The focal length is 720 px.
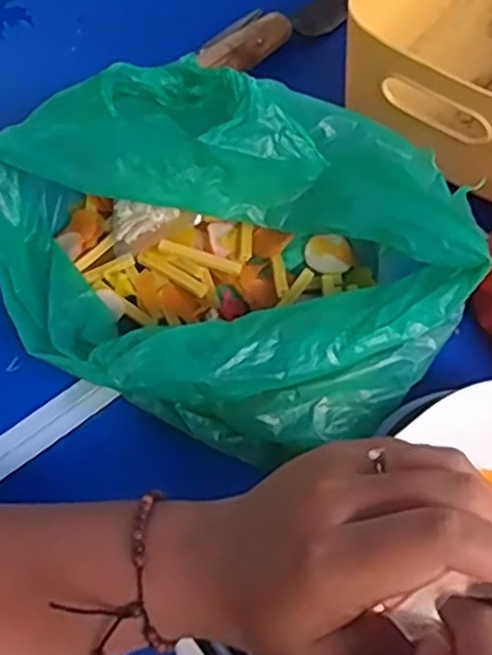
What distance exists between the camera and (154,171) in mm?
398

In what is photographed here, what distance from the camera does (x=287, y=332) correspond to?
1.204 ft

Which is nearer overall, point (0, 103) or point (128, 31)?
point (0, 103)

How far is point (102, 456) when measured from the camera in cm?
41.0

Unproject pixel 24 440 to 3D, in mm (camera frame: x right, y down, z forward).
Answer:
(-123, 61, 402)

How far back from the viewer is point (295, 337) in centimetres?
36.6

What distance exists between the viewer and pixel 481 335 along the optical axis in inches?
17.38

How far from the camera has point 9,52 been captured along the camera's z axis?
0.538 m

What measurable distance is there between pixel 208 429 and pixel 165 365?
1.84 inches

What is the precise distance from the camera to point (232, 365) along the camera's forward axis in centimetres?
36.1

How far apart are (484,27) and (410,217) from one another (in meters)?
0.271

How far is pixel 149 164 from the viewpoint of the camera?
39.7 cm

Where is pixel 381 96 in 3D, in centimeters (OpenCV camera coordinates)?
(8.5, -14.6, 44.1)

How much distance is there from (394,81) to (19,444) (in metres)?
0.305

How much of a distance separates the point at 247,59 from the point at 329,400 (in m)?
0.268

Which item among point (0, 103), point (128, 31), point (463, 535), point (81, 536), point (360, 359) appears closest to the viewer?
point (463, 535)

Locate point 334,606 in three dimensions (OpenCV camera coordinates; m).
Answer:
(0.028, 0.086, 0.238)

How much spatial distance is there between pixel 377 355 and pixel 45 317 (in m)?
0.185

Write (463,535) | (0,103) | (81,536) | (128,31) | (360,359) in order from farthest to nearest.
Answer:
(128,31)
(0,103)
(360,359)
(81,536)
(463,535)

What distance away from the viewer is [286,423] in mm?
377

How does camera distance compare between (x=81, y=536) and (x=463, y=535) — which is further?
(x=81, y=536)

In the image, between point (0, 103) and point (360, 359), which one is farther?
point (0, 103)

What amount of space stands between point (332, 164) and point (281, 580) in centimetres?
24.3
